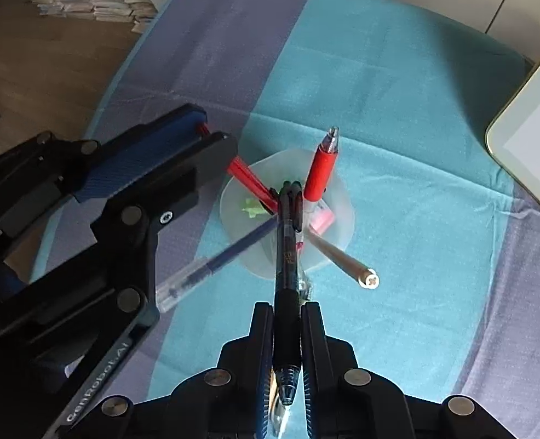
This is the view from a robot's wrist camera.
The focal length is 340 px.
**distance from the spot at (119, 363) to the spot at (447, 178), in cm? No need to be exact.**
Around 28 cm

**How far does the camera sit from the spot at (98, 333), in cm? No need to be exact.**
Around 8 cm

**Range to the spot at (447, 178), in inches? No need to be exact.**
Around 10 in

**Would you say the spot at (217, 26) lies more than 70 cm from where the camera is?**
No

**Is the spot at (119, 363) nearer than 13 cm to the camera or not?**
Yes

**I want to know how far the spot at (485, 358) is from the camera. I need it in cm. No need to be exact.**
Around 23 cm

